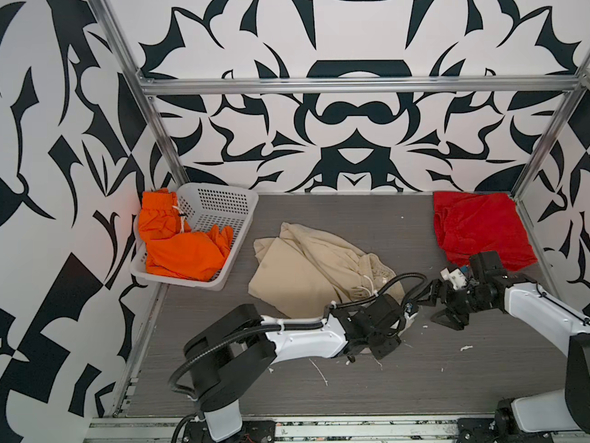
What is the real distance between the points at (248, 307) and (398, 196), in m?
0.882
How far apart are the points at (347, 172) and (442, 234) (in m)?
0.389
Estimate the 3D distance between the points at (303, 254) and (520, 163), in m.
0.814
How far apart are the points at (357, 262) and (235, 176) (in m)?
0.558
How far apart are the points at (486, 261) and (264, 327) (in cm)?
49.4
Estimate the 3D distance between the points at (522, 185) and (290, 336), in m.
1.065
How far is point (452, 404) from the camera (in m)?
0.805
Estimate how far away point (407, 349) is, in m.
0.893
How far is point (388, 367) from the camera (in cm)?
85.7
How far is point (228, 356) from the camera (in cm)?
48.7
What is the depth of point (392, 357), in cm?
87.0
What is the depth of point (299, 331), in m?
0.538
